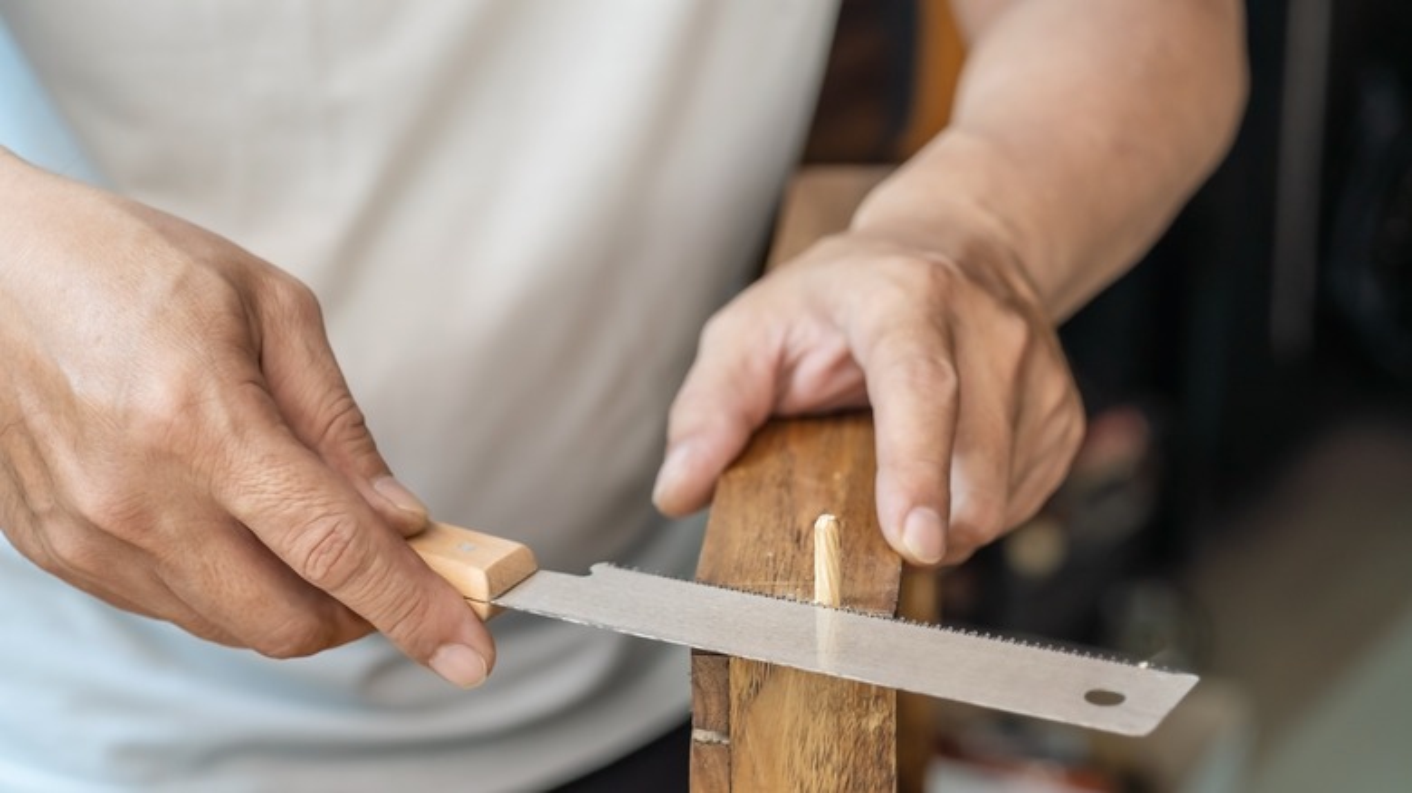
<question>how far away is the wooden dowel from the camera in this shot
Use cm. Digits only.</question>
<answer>69.3</answer>
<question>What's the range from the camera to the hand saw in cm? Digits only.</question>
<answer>67.4</answer>
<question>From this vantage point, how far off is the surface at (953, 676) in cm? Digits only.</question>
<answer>66.0</answer>
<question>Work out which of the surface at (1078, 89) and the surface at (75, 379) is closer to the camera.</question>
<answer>surface at (75, 379)</answer>
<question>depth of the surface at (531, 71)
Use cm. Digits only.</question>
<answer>87.5</answer>
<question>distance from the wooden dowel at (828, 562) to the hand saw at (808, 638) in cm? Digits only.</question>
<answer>2.8</answer>
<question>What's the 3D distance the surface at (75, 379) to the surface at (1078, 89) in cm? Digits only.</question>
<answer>39.5</answer>
